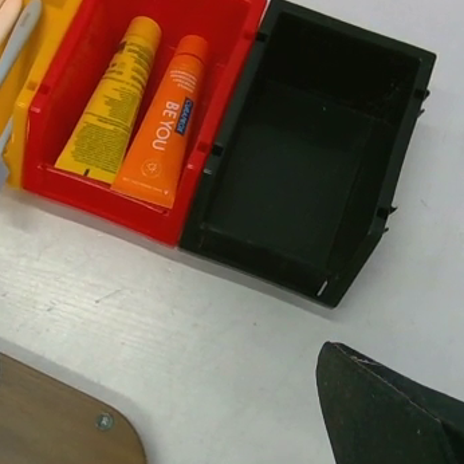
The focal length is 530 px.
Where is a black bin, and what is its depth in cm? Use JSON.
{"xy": [293, 203], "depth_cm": 41.2}
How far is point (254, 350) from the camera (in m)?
0.393
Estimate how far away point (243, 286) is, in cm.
40.2
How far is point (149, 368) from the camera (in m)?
0.390
